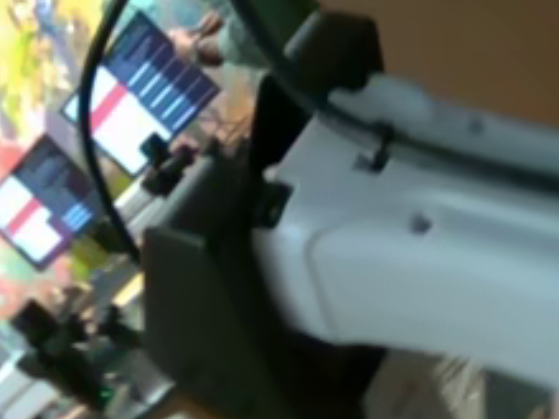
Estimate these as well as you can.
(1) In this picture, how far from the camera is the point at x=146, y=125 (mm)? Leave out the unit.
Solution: 2471
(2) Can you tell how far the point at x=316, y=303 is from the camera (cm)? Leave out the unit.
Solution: 21.5
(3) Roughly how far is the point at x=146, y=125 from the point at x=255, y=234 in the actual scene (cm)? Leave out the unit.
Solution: 230.7
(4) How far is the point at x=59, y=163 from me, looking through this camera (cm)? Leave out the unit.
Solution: 262.8
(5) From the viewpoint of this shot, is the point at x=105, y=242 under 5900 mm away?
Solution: yes
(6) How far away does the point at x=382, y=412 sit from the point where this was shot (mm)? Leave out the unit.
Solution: 312
